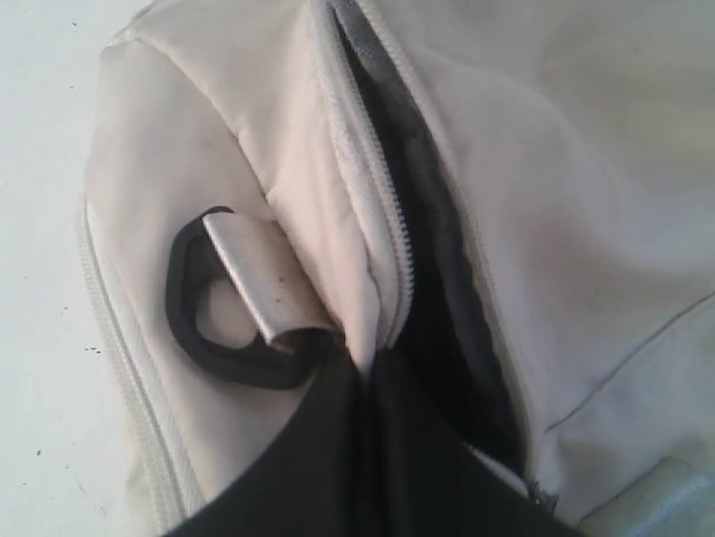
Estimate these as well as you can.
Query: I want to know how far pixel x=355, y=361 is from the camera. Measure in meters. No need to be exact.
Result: Maybe 0.11m.
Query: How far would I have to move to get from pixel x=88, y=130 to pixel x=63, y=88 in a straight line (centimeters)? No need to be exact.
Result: I'd say 4cm.
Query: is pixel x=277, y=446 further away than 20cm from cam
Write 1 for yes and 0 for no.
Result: 0
